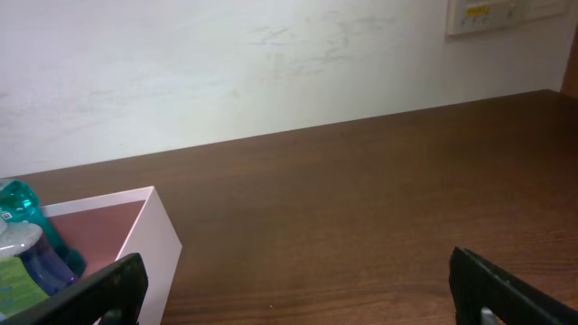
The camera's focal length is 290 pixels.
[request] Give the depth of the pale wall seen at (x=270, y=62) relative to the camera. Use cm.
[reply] Around 56.0 cm.
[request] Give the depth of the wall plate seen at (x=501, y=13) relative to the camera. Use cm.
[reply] Around 53.1 cm.
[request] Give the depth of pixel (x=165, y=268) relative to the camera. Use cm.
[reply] Around 30.5 cm.
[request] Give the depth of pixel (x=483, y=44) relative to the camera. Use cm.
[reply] Around 55.8 cm.
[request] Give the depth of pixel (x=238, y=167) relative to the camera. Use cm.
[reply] Around 52.2 cm.
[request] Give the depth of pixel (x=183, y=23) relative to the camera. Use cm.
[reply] Around 52.1 cm.
